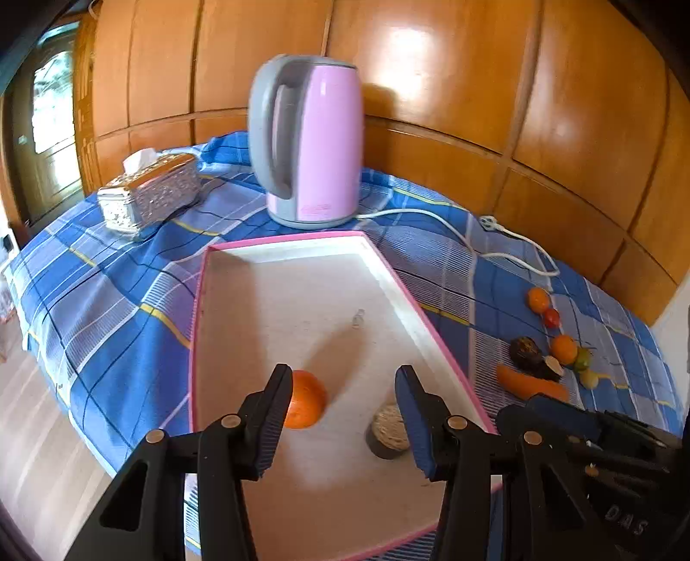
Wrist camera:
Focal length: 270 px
> Point (237, 425): more than 3 centimetres from the lens or not?
yes
> Which object lies further away from the lens, point (355, 501) or point (399, 268)?
point (399, 268)
> So how far is point (355, 501) from point (237, 425), in centimetres? Roughly is fine. Leave out the unit.
11
> what depth is point (154, 190) at
(in centimetres) Roughly is fine. Leave out the unit.
30
> What's the as-the-crow-flies distance from point (399, 268) to point (211, 433), in centimetres? Roughly is fine. Leave out the unit.
29
> Point (330, 483) nearer to the lens than point (211, 433)?
no
